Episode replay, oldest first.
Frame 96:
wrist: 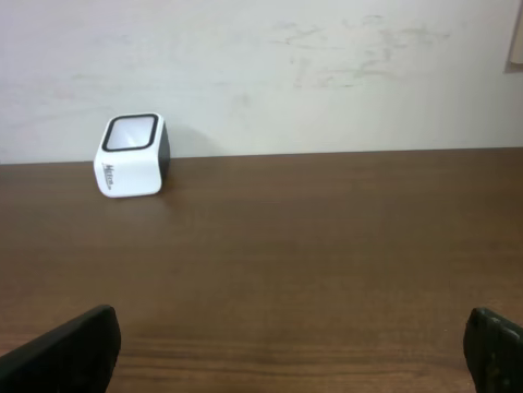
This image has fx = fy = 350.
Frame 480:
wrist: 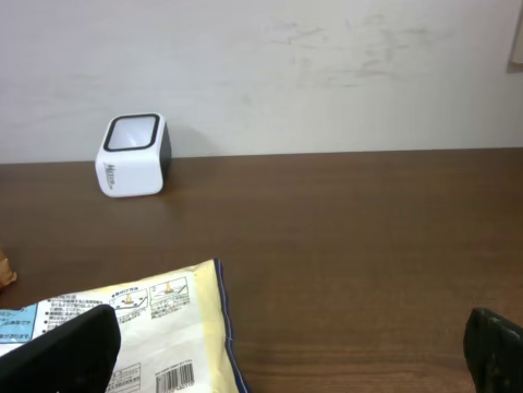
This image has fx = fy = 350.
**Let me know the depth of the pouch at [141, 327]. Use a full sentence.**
From the lens, the pouch at [141, 327] is about 10.8 inches away.

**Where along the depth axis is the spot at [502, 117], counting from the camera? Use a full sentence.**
From the viewpoint of this photo, the spot at [502, 117] is 22.2 inches away.

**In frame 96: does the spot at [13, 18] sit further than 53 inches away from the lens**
no

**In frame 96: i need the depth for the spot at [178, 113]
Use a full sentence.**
In camera coordinates, the spot at [178, 113] has a depth of 24.4 inches.

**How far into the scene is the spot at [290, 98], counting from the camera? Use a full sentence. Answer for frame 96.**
The camera sees the spot at [290, 98] at a depth of 23.1 inches.

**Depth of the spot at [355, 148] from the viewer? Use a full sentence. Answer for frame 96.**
The range from the camera to the spot at [355, 148] is 24.4 inches.

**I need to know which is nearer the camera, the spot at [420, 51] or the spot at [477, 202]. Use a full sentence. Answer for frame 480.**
Comparing how far the spot at [420, 51] and the spot at [477, 202] are from the camera, the nearer is the spot at [477, 202].

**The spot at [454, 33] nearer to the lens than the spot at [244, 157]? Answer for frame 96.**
yes

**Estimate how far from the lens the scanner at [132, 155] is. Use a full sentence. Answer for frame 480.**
The distance from the camera to the scanner at [132, 155] is 20.2 inches.

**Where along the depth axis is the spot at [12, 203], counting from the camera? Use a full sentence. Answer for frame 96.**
The spot at [12, 203] sits 21.8 inches from the camera.

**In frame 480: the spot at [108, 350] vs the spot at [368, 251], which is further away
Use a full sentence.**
Of the spot at [108, 350] and the spot at [368, 251], the camera is farther from the spot at [368, 251].

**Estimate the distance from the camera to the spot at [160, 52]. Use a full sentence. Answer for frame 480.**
The distance from the camera to the spot at [160, 52] comes out to 22.5 inches.

